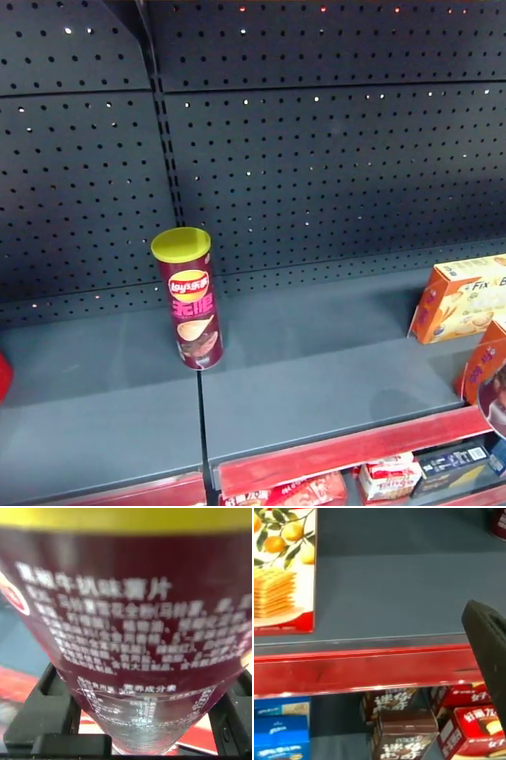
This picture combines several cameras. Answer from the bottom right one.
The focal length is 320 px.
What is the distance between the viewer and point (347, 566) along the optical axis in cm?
33.5

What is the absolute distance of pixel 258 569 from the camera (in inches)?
8.02

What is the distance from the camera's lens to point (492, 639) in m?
0.114

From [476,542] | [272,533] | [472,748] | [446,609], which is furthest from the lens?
[472,748]

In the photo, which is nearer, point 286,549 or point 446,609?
point 286,549

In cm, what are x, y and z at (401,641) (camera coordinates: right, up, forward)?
(1.6, -0.6, 27.5)

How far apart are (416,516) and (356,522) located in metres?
0.085

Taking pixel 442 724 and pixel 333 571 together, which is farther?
pixel 442 724

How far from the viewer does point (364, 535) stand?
1.258 feet

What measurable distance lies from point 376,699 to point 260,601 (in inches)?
16.35

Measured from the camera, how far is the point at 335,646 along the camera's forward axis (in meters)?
0.259

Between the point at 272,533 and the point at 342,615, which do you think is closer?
the point at 272,533

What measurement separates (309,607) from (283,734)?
324 mm

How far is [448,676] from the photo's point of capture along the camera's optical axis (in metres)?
0.296

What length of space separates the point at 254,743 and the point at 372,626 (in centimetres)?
32.1

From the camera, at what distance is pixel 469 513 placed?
0.463m

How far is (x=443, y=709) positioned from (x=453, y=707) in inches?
0.72

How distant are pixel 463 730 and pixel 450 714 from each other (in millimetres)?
49

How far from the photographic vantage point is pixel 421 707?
0.618 meters

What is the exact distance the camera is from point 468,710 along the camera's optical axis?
61.7 cm

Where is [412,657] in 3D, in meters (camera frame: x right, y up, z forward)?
(0.026, -0.019, 0.275)

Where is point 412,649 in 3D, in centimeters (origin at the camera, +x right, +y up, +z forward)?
(2.5, -1.3, 27.6)

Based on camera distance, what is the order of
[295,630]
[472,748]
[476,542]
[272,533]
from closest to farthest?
[272,533] < [295,630] < [476,542] < [472,748]
